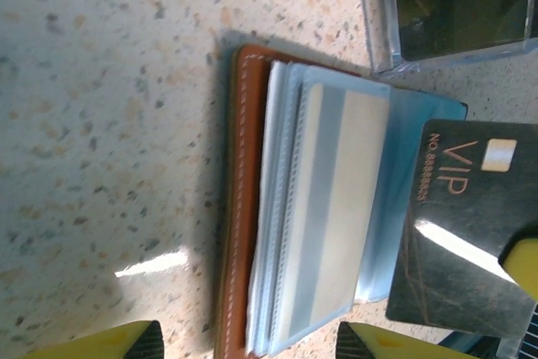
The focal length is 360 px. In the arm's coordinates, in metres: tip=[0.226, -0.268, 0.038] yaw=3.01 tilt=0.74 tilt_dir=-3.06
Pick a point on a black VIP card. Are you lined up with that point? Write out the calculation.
Black VIP card: at (474, 197)
Spot straight below the gripper: (191, 295)
Error right in the picture ≈ 0.096 m
Error up in the picture ≈ 0.023 m
Picture right, in the arm's axes = (cos(yaw), sin(yaw)) = (cos(3.01), sin(3.01)) = (-0.991, 0.131)
Picture up, in the arm's axes = (-sin(yaw), cos(yaw)) = (-0.131, -0.991)
Move = error right × picture right + error up × picture up = 0.096 × (-0.991, 0.131) + 0.023 × (-0.131, -0.991) = (-0.098, -0.010) m
Target = tip + move = (0.226, -0.268) + (-0.098, -0.010) = (0.128, -0.278) m
Distance to move = √((-0.098)² + (-0.010)²) = 0.099 m
Lined up (within 0.02 m)? 0.099 ≥ 0.02, so no
